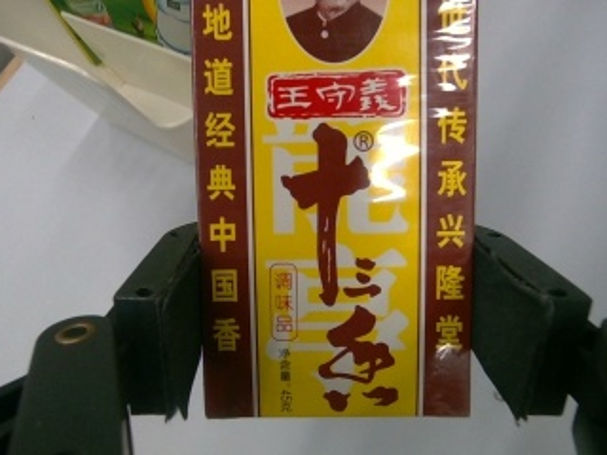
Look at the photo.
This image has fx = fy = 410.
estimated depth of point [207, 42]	7.5cm.
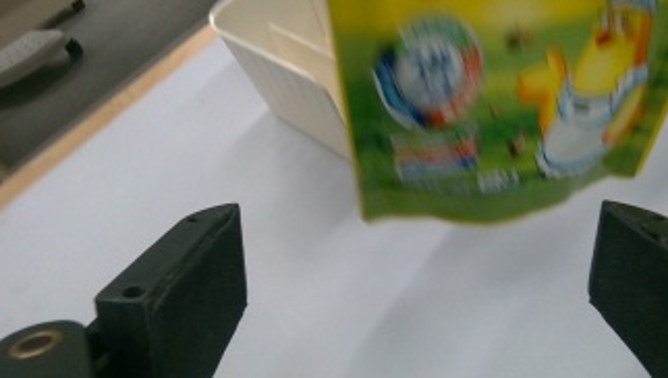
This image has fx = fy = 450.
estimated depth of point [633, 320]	8.0cm.
